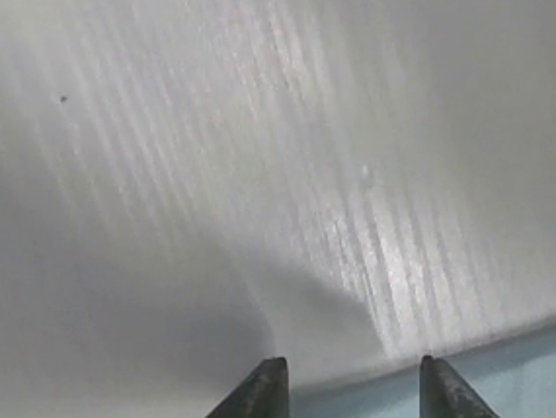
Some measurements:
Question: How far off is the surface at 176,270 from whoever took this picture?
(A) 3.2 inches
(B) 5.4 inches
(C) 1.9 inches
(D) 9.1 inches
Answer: (B) 5.4 inches

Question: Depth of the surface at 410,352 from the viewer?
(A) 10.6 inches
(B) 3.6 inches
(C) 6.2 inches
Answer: (C) 6.2 inches

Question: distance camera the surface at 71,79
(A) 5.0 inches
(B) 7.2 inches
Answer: (A) 5.0 inches

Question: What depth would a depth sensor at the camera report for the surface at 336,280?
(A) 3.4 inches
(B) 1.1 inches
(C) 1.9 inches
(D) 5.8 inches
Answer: (D) 5.8 inches

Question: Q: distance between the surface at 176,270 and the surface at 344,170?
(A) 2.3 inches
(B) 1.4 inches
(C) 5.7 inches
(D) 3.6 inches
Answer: (B) 1.4 inches

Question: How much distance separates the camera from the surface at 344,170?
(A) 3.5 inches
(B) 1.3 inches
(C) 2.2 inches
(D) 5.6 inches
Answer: (D) 5.6 inches

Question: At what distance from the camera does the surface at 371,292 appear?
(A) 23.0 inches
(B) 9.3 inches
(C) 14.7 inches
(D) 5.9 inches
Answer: (D) 5.9 inches

